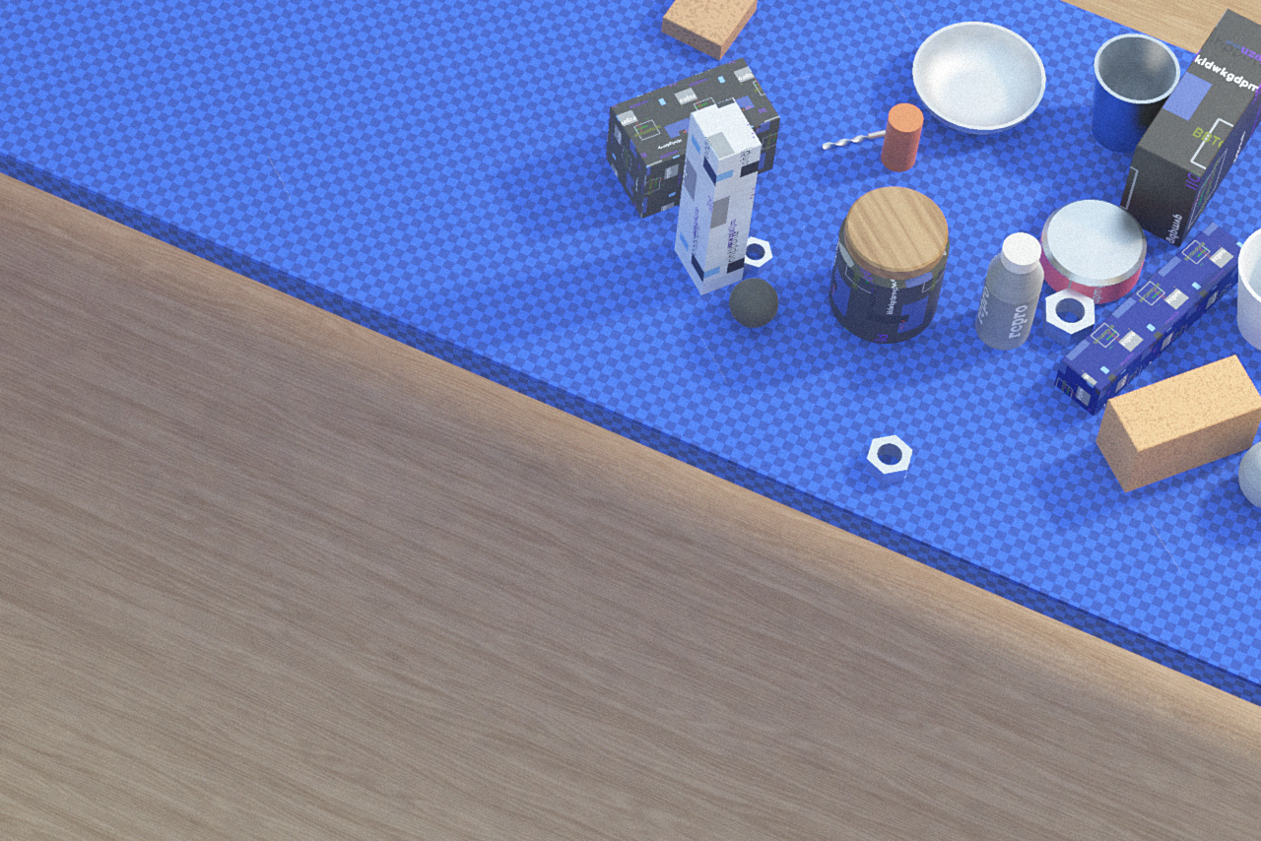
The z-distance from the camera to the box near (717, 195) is 10 feet.
